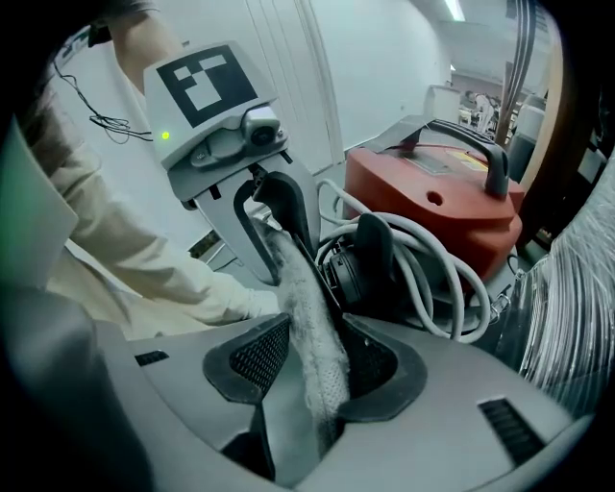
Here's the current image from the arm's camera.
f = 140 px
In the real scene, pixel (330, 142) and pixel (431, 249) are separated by 1190 mm, point to point.
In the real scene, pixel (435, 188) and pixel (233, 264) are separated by 799 mm, point to point.
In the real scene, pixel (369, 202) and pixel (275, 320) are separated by 122 mm, point to point.
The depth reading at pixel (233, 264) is 691 mm.
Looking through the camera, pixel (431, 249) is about 74 mm away.
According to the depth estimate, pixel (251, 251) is 111 mm from the camera.
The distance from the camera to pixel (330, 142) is 973 mm.
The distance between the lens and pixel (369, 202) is 120 mm.
